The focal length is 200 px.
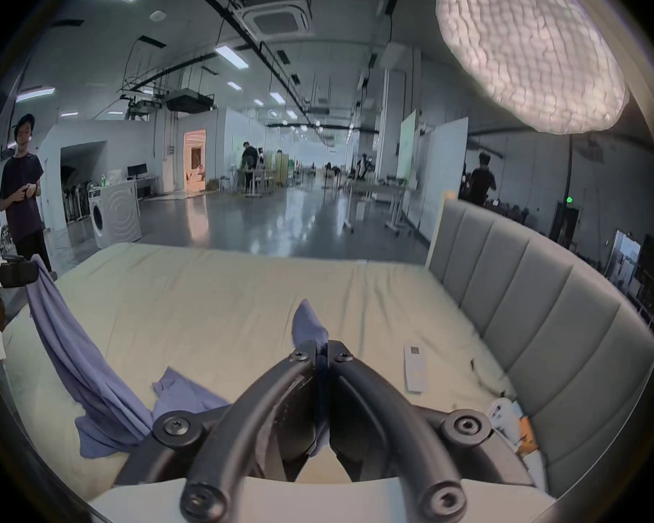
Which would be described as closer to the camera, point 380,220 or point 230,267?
point 230,267

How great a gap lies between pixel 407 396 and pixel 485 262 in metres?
0.466

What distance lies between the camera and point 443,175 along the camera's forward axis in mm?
2358

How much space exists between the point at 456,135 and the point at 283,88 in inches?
246.15

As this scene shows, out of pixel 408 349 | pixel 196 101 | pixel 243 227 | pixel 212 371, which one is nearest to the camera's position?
pixel 212 371

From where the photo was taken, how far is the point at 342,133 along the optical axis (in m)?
5.867

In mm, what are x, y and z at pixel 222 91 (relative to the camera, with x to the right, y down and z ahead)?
(-3596, -5853, 4741)

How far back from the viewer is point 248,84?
478.9cm

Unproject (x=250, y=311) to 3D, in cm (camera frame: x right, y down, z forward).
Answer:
(-23.1, 15.2, 57.3)

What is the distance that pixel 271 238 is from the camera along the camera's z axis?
2.558 m

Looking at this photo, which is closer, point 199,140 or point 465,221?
point 465,221

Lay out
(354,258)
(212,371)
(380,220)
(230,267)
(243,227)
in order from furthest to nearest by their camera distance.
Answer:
(380,220) → (243,227) → (354,258) → (230,267) → (212,371)

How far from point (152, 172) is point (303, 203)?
19.583 feet

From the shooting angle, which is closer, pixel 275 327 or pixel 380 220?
pixel 275 327

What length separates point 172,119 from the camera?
4.614 m

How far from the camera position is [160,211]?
3.616 meters

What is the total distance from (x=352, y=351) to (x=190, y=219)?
3845 millimetres

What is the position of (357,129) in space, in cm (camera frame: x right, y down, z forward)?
(102.0, -435.0, 575.0)

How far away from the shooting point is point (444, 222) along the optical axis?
0.787 meters

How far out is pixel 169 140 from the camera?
16.026 feet

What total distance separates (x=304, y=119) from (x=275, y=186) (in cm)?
266.7

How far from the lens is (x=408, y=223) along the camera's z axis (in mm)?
3780

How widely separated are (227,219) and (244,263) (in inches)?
110.95
